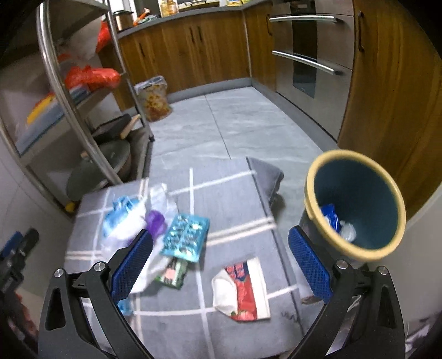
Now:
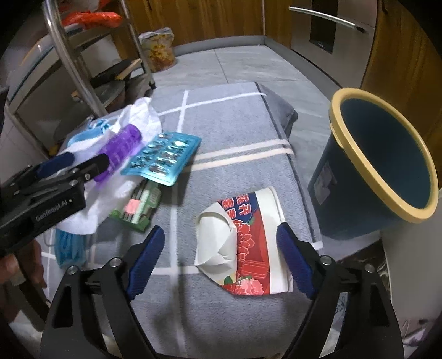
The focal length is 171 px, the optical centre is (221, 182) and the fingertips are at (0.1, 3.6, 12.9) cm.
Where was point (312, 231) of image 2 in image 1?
[288, 279]
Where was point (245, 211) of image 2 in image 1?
[241, 274]
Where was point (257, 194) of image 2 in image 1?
[247, 263]
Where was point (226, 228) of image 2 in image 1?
[229, 285]
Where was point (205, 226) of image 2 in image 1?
[217, 284]
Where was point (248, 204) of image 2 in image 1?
[242, 269]
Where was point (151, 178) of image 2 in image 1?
[182, 257]
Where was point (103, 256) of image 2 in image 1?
[148, 306]
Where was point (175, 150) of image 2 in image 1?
[193, 233]
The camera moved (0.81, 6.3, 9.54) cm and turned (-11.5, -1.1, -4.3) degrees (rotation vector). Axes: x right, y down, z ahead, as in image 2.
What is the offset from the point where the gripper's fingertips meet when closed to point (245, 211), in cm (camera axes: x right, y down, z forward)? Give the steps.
Match in image 1: (241, 274)
Lens distortion: too large to triangulate
Estimated depth ≈ 13.7 cm
Right of the camera = (x − centre x) × depth / focal length = (245 − 221) × 13.7 / 171 = 1.9 cm
Down from the camera = (y − centre y) × depth / focal length = (211 − 182) × 13.7 / 171 = 2.3 cm
From the fingertips = (right, down, depth) − fingertips = (1.9, 2.3, 13.7) − (0.1, 3.6, 12.9) = (1.8, -1.3, 0.8) cm
Is that point where the fingertips would close? maybe
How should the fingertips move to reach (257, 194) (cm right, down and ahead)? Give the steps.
Match in image 1: (247, 263)
Lens distortion: too large to triangulate
Estimated depth ≈ 14.6 cm
Right of the camera = (x − centre x) × depth / focal length = (257 − 221) × 14.6 / 171 = 3.1 cm
Down from the camera = (y − centre y) × depth / focal length = (194 − 182) × 14.6 / 171 = 1.0 cm
From the fingertips = (right, down, depth) − fingertips = (3.1, 1.0, 14.6) − (0.1, 3.6, 12.9) = (3.0, -2.6, 1.7) cm
Is that point where the fingertips would close? no
